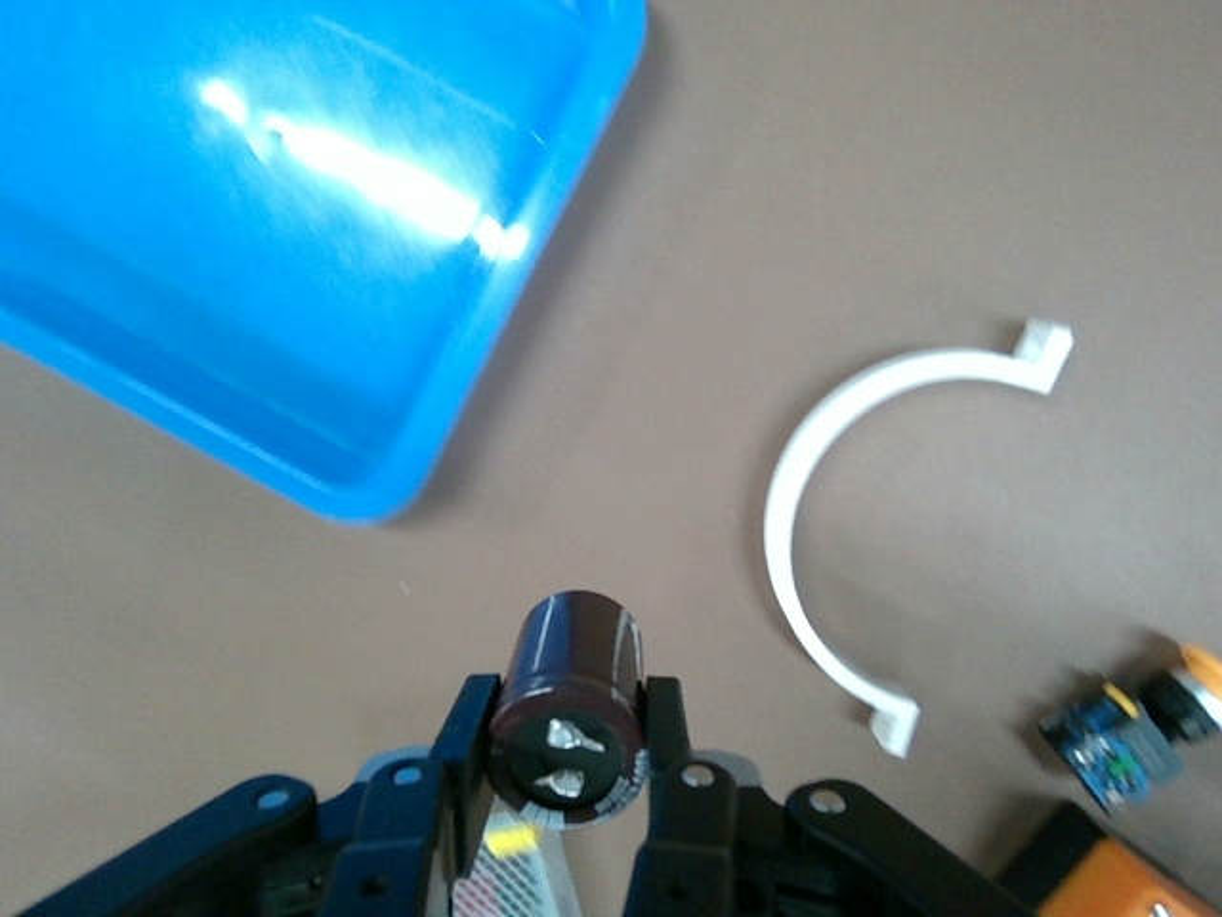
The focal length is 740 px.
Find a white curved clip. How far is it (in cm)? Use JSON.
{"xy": [781, 539], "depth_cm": 32.3}
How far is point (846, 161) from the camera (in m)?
0.317
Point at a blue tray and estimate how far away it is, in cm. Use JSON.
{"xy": [287, 249], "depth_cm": 33.6}
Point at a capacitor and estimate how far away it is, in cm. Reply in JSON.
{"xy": [568, 705], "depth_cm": 13.3}
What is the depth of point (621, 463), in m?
0.342
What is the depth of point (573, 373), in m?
0.337
